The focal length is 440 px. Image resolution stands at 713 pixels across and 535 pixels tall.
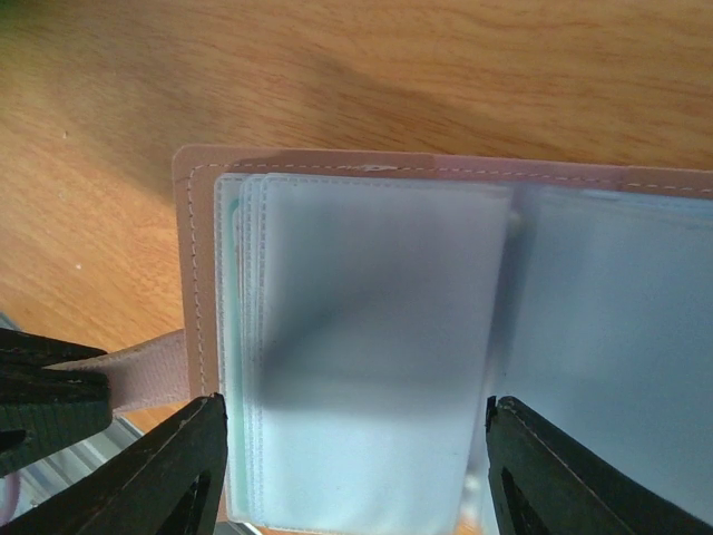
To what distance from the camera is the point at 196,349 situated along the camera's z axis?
0.103 metres

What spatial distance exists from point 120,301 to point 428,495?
0.158m

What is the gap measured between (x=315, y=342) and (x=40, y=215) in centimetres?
19.4

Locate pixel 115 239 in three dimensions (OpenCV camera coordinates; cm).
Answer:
(-10.4, -1.1, 19.0)

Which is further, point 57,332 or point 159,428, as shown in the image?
point 57,332

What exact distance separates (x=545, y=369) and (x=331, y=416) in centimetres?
5.1

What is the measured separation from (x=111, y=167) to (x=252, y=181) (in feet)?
0.401

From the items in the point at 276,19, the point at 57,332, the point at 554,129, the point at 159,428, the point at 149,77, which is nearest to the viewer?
the point at 159,428

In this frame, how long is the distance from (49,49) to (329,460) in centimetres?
20.3

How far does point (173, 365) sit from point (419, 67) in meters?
0.095

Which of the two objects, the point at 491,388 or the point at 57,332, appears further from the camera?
the point at 57,332

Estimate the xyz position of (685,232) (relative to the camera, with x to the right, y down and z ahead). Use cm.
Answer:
(6.6, -0.6, 8.5)

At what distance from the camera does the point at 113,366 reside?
0.097 m

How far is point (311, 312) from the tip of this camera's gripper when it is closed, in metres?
0.025

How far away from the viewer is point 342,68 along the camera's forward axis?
121mm

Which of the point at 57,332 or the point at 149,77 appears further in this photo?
the point at 57,332

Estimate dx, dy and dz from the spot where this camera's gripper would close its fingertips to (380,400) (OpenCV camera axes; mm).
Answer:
(6, -2, 8)

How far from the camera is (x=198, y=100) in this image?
0.491 ft

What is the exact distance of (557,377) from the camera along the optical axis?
0.099m

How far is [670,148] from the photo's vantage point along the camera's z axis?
8.9cm

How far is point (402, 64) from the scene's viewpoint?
4.42 inches

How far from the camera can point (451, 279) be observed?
0.096m

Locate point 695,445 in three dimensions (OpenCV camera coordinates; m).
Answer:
(0.072, 0.038, 0.091)

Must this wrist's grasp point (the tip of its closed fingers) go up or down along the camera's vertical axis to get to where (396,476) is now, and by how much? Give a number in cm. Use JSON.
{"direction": "down", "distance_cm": 1.9}

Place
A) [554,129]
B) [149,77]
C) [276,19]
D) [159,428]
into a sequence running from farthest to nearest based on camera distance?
[149,77]
[276,19]
[554,129]
[159,428]

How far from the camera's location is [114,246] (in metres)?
0.192

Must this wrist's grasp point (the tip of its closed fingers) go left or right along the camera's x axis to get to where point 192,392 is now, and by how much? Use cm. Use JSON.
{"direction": "left", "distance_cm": 4.0}
